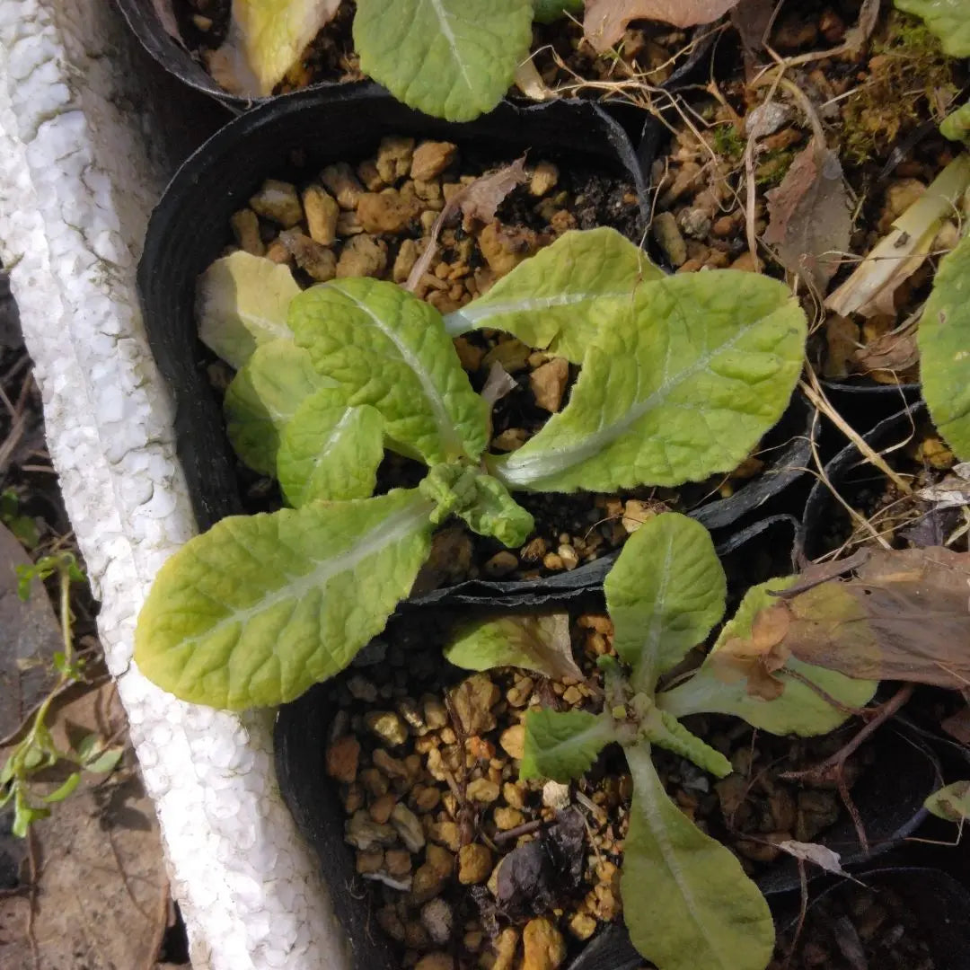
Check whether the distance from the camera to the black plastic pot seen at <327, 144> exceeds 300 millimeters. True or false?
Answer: false
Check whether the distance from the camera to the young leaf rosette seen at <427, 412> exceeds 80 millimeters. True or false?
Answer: true
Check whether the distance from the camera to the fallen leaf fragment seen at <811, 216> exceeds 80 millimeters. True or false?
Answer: true
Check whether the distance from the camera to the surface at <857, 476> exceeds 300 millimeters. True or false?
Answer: false
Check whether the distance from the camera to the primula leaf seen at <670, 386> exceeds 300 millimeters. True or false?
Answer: false
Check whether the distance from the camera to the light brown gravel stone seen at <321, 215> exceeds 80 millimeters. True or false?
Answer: true
